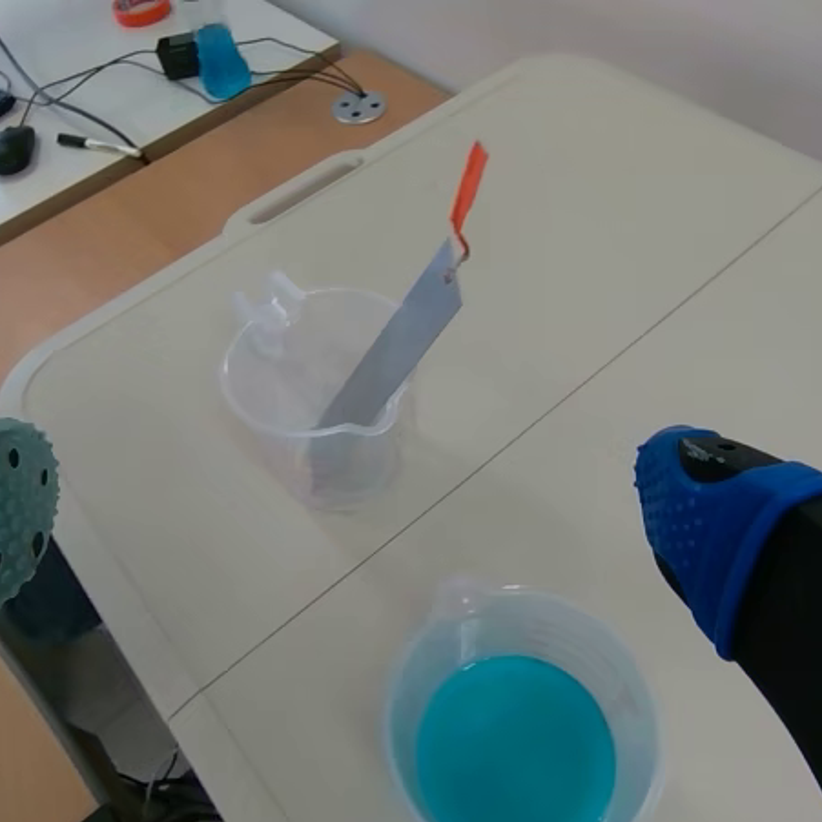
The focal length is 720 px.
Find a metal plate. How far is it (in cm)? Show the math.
Position in the image: (352, 110)
Edge pixels: (332, 107), (385, 107)
Size in pixels = 385 - 332 = 53 px
True size ≈ 7.4 cm
Distance = focal length · true size / size in pixels = 720 · 7.4 / 53 = 100.5 cm
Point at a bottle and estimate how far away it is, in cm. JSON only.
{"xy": [226, 77], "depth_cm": 99.1}
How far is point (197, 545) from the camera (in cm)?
38.2
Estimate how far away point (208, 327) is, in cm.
46.9
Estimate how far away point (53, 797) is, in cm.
51.7
